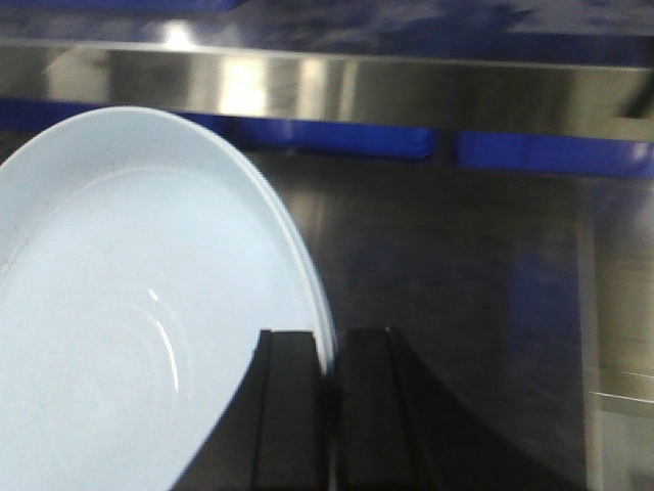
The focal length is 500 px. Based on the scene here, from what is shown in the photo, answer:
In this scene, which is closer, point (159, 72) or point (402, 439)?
point (402, 439)

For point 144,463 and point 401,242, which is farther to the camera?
point 401,242

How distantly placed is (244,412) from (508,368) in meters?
0.279

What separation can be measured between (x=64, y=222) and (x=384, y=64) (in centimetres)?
27.4

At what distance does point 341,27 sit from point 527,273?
9.67 inches

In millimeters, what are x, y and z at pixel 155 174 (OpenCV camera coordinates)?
(-58, -20, 170)

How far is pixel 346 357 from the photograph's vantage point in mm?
103

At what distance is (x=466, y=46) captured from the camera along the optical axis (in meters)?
0.389

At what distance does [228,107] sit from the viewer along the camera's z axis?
1.403 ft

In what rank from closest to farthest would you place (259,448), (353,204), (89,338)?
(259,448)
(89,338)
(353,204)

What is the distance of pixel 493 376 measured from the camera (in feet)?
1.076

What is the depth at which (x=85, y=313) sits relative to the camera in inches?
6.97

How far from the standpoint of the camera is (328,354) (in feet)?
0.352

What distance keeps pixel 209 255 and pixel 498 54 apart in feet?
0.995

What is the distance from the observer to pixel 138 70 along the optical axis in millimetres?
434

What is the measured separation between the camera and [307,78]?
408 mm

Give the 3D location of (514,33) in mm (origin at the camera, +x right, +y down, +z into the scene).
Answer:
(142, -155, 394)

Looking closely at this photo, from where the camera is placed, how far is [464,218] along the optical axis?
1.349 ft

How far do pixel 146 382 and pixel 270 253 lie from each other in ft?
0.190

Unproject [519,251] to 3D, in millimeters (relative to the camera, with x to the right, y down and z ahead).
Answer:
(142, 12, 384)

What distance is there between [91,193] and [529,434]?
0.884 feet

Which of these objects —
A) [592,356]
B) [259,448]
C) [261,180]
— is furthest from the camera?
[592,356]

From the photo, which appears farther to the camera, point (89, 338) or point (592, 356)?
point (592, 356)
